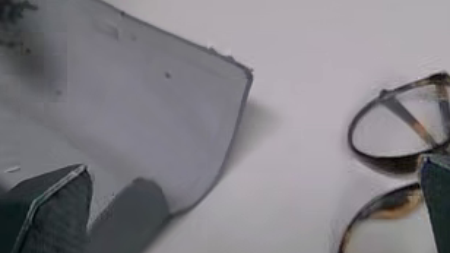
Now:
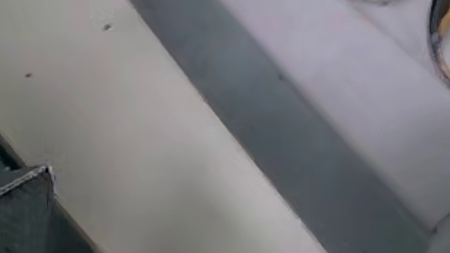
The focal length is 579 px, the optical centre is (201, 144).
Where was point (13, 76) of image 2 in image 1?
out of view
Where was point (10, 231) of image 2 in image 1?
on the gripper
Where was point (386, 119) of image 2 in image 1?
out of view
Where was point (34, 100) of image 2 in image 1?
out of view
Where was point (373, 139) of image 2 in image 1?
out of view
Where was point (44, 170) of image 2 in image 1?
on the gripper
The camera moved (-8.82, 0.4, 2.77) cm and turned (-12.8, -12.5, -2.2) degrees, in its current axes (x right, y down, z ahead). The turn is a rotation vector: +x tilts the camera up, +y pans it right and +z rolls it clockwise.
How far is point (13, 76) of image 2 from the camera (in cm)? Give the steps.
Same point in image 1: out of view, so can't triangulate
Depth by eye ≈ 21.9 cm
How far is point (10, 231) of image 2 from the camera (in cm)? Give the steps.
Same point in image 1: it moves with the camera, so can't triangulate
Depth by eye ≈ 8.2 cm
